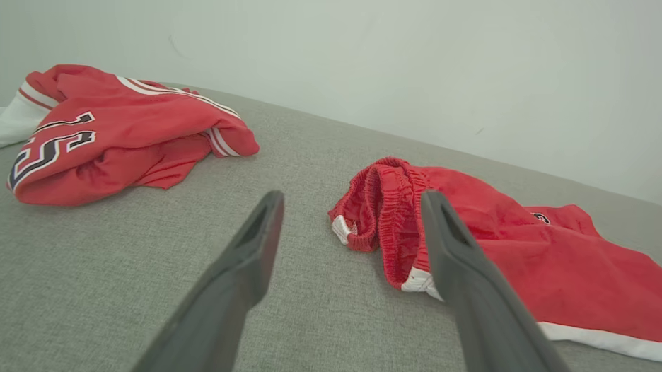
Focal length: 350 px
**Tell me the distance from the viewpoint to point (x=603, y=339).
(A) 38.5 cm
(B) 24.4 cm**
B

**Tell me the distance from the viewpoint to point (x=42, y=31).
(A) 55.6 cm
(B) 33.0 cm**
A

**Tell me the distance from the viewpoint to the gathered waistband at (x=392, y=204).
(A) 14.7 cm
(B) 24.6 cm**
B

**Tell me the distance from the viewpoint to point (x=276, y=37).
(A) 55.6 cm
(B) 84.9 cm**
A

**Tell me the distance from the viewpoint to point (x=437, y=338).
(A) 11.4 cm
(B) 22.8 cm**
B

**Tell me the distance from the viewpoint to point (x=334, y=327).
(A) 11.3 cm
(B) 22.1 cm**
B

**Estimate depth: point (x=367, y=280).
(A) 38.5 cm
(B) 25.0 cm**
B

